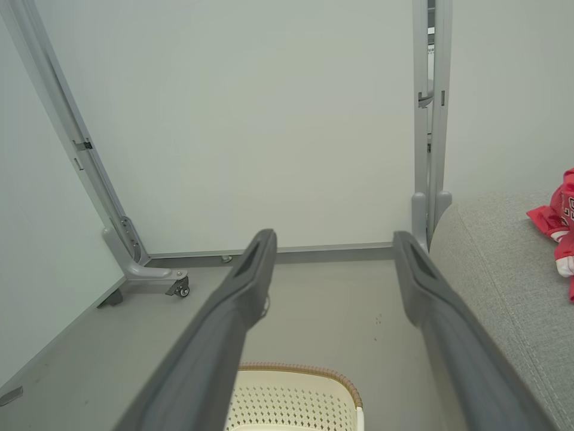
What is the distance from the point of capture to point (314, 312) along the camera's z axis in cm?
78.8

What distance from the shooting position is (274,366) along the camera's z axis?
0.491 meters

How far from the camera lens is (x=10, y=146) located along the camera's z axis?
723 millimetres

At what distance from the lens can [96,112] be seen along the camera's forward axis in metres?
0.912

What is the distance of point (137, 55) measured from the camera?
0.808 m

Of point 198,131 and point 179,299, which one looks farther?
point 179,299

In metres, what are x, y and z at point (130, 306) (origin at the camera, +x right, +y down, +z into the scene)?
(-0.502, 0.295, 1.003)

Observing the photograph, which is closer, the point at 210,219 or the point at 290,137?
the point at 290,137

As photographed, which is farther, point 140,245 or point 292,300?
point 140,245

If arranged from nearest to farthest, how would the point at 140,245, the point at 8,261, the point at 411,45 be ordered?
the point at 411,45 < the point at 8,261 < the point at 140,245

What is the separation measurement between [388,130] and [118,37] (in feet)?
2.450

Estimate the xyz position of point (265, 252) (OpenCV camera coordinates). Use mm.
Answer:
(-7, 12, 99)

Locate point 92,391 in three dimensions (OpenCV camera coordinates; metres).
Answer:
(-0.458, 0.416, 0.732)

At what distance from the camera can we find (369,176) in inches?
31.66

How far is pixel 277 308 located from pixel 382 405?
37.9cm

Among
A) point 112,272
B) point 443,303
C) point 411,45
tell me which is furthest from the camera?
point 112,272

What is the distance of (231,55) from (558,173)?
35.21 inches

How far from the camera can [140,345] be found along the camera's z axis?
837mm

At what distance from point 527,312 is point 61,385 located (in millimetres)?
1000

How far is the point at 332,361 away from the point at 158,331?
51.2 centimetres

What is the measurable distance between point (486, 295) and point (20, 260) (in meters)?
0.948

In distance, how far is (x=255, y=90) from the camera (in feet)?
2.548

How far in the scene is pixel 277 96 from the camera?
0.769 m
